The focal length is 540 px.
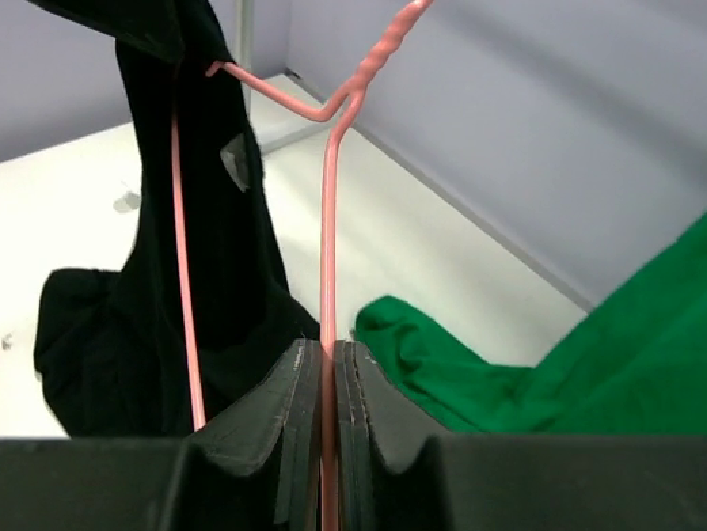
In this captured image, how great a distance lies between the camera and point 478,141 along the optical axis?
0.727 metres

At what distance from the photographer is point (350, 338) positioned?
0.585 m

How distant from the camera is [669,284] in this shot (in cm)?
44.9

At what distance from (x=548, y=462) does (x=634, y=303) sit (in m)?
0.499

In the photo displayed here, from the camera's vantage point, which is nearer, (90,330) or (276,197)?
(90,330)

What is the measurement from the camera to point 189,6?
0.245 m

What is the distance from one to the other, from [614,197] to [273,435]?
632mm

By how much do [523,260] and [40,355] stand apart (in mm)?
574

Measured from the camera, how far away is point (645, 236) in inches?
24.10

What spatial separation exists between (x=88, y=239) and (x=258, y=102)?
372mm

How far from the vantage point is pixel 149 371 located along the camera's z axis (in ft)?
1.549

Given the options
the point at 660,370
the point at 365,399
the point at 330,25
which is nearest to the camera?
the point at 365,399

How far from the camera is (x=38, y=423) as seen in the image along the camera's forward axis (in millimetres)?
467

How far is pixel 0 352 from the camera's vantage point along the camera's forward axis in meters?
0.506

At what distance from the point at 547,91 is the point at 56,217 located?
0.602 metres

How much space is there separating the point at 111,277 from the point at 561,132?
1.738ft

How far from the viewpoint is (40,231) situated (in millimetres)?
615

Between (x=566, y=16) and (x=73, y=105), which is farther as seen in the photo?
(x=73, y=105)

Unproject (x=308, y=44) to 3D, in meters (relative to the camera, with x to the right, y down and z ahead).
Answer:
(-0.076, -0.370, 0.898)

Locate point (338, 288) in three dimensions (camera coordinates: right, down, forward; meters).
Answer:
(-0.018, 0.027, 0.628)

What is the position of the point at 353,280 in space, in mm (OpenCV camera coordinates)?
(-1, 18, 641)

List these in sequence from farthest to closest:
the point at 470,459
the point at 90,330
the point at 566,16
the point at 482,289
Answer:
the point at 482,289 > the point at 566,16 > the point at 90,330 > the point at 470,459
